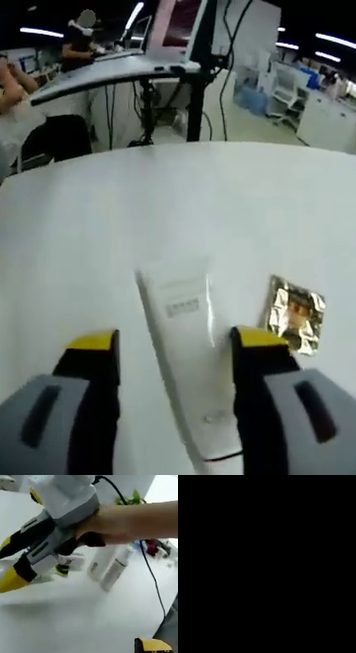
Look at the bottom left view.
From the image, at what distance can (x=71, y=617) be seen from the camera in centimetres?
25.0

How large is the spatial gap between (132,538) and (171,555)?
210.2 cm

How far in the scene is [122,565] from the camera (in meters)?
0.340

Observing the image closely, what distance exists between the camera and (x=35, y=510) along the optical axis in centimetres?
68.8

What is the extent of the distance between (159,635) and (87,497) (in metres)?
0.370

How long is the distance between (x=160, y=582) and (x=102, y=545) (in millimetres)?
571

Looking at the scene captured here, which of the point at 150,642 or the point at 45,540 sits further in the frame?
the point at 45,540

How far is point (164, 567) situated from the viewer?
1.066 m

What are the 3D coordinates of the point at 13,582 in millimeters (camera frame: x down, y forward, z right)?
(25, 183, -100)

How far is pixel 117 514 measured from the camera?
0.624 feet

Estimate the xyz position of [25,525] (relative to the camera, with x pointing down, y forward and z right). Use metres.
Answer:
(-0.065, 0.229, -0.102)

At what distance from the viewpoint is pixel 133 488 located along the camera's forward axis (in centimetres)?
235.2

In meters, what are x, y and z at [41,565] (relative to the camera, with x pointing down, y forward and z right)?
(0.001, 0.185, -0.060)

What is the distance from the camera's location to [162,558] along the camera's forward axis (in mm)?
1352

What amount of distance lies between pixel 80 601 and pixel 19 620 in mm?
135

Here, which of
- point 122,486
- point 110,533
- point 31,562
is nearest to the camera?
point 31,562

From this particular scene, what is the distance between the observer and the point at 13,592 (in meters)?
0.228

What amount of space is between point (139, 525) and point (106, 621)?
0.622 feet

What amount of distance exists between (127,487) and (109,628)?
2693 mm

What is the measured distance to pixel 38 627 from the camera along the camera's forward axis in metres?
0.200

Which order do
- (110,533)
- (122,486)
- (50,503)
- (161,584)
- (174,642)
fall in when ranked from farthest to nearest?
(122,486), (161,584), (174,642), (110,533), (50,503)

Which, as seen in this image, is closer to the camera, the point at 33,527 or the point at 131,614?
the point at 33,527

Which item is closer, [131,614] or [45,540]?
[45,540]
